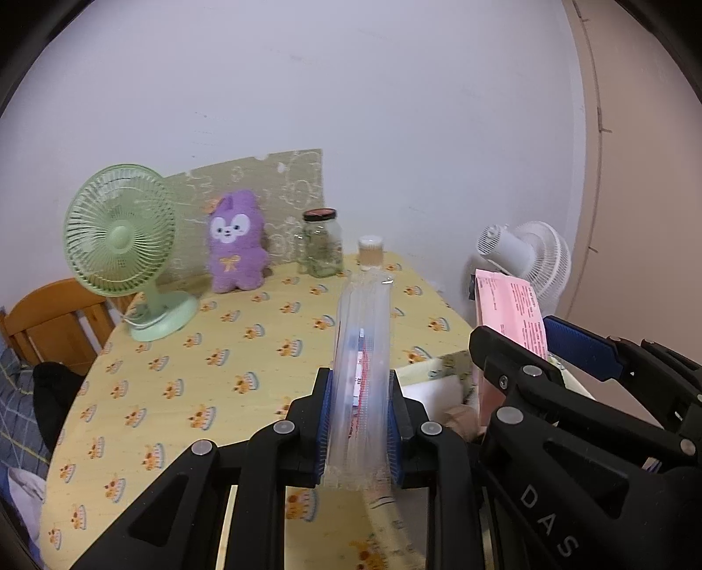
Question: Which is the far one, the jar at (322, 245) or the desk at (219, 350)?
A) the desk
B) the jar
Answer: B

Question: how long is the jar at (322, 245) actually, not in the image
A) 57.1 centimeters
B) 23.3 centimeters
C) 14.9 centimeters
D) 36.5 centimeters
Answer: C

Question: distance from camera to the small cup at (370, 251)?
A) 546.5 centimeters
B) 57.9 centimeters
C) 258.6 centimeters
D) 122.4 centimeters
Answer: B

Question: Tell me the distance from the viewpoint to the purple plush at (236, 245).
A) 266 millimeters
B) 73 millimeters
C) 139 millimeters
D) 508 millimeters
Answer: D

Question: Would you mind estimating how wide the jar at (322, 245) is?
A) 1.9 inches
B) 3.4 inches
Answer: B

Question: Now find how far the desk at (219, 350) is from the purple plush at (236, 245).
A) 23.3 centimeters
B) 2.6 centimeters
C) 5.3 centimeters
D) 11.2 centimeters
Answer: A

